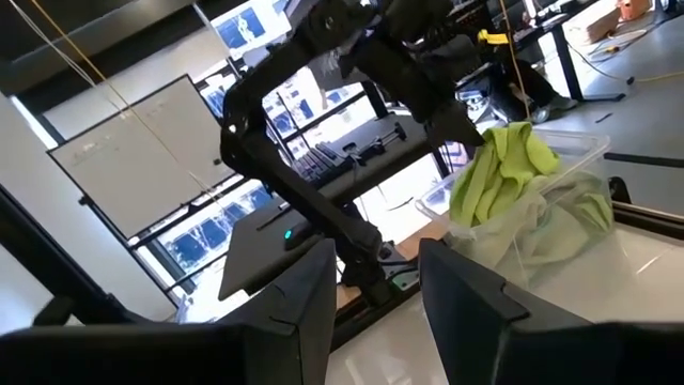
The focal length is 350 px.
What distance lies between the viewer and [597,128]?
2454 millimetres

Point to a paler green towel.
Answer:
[561,218]

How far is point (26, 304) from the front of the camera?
2.749 meters

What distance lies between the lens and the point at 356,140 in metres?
1.144

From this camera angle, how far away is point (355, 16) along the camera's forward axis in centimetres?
39.8

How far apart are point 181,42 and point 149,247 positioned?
1892 millimetres

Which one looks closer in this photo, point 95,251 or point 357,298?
point 357,298

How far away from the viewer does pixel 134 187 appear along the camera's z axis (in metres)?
2.947

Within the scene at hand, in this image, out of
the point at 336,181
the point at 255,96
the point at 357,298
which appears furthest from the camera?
the point at 336,181

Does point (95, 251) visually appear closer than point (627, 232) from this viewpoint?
No

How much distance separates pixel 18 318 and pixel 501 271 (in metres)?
3.539

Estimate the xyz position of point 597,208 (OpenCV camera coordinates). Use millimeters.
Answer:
(366, 23, 506)

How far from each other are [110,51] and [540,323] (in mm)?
3803

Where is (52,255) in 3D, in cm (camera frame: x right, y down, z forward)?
(-40.1, 8.5, 46.7)

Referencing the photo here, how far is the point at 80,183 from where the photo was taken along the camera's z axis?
2831 mm

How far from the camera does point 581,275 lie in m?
0.488

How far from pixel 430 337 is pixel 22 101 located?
3843mm

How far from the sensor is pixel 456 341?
7.8cm
